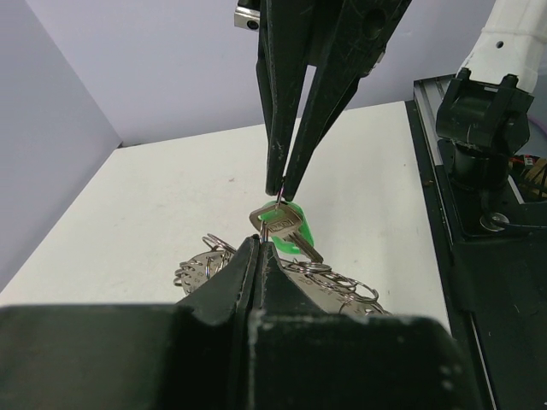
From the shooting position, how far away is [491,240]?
0.390m

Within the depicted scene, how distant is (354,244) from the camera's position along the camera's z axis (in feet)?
1.452

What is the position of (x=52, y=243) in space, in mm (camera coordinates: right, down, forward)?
(-422, 67, 641)

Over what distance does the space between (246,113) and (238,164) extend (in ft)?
0.630

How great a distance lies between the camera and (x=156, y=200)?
2.117ft

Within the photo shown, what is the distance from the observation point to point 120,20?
0.682m

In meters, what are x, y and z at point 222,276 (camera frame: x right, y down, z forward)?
(-0.015, 0.020, 0.100)

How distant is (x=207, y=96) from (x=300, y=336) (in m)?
0.803

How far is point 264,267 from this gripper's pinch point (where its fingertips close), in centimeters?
4.2

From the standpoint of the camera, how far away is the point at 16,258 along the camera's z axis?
0.623 meters

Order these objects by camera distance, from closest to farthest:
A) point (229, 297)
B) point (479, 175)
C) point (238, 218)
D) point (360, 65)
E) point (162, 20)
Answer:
point (229, 297)
point (360, 65)
point (479, 175)
point (238, 218)
point (162, 20)

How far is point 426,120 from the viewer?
1.925 feet

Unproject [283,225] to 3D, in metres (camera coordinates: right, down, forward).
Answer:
(0.006, 0.008, 0.164)

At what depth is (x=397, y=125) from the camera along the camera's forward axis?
599mm

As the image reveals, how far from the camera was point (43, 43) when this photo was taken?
709 mm

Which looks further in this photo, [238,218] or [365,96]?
[365,96]

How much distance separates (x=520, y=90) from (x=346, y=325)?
0.406 meters

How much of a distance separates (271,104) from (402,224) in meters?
0.337

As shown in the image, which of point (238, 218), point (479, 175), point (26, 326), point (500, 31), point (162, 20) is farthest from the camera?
point (162, 20)

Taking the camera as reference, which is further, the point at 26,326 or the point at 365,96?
the point at 365,96

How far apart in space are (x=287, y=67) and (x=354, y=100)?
2.117 ft

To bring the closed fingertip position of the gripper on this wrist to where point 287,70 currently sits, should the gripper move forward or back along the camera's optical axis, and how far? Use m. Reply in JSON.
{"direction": "back", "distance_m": 0.021}

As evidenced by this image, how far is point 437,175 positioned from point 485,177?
2.84 inches

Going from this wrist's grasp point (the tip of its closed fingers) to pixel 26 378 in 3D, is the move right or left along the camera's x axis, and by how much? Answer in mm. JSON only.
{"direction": "left", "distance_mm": 17}

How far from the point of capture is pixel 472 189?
0.436 meters

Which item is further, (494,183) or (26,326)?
(494,183)

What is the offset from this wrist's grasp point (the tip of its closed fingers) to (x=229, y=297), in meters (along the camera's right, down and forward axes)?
(-0.005, 0.005, -0.066)
